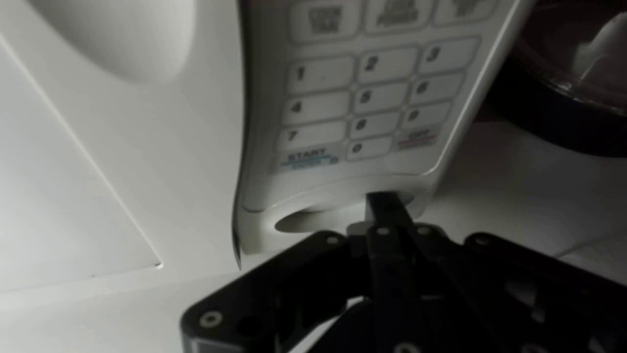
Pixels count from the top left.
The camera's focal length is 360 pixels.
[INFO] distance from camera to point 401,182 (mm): 155
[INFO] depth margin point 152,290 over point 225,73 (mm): 100
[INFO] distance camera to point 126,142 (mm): 96
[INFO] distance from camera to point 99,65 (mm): 77
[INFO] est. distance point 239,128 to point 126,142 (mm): 30
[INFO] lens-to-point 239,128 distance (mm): 102
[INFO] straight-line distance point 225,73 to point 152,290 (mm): 145
